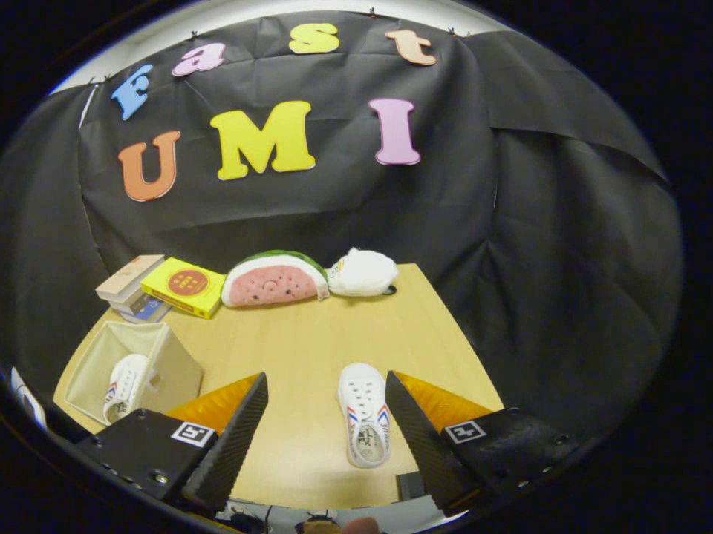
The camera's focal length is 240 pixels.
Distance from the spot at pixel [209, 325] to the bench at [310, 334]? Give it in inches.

Just about 11.0 in.

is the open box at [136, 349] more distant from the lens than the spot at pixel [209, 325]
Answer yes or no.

No

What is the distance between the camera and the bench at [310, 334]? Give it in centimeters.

Somewhere near 52.4 cm.

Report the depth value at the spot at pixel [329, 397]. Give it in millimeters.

Around 359 mm.

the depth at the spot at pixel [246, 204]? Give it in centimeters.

It's roughly 77.9 cm from the lens.

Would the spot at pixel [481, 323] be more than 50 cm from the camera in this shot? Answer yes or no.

Yes

